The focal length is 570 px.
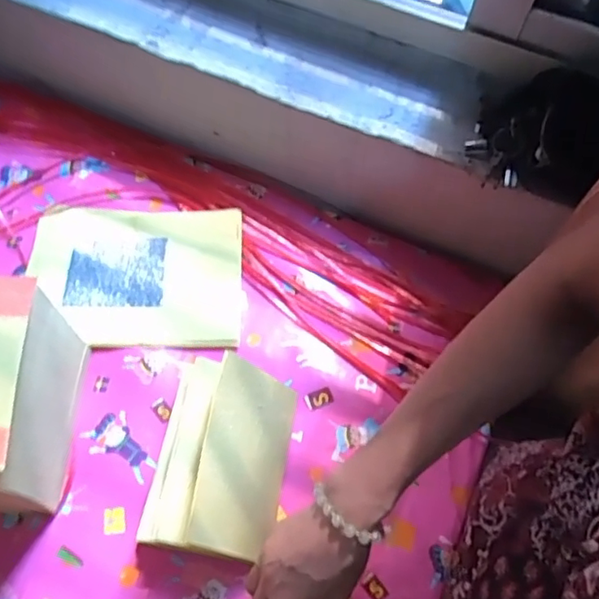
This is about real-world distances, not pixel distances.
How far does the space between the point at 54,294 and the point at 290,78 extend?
1.131ft

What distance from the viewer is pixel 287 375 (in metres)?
0.601

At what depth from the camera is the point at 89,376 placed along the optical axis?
0.587 metres

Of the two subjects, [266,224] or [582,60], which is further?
[266,224]

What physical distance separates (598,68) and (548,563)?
43.6cm

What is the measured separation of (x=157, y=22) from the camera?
0.645 metres

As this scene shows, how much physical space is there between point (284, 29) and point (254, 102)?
0.097 m

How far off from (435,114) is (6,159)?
0.511 meters

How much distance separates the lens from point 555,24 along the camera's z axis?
53.1cm

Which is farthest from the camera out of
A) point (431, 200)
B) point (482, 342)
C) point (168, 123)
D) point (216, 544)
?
point (168, 123)

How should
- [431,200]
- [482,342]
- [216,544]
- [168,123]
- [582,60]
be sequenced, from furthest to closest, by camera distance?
[168,123]
[431,200]
[582,60]
[216,544]
[482,342]

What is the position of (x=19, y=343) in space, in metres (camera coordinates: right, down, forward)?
(-0.208, 0.032, 0.427)

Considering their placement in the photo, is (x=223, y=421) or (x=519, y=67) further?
(x=519, y=67)

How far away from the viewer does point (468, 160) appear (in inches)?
22.60

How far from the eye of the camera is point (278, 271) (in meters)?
0.655

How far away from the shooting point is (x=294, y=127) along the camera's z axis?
2.070ft

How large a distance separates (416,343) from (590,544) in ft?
1.078

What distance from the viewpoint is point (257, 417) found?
0.535 metres

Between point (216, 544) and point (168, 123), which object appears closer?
point (216, 544)

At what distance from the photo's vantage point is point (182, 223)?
670 millimetres

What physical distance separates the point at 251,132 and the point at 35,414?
0.386 metres

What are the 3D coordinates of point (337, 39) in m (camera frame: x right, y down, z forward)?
(0.042, -0.286, 0.632)

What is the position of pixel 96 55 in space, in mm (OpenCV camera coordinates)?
(-237, -284, 670)
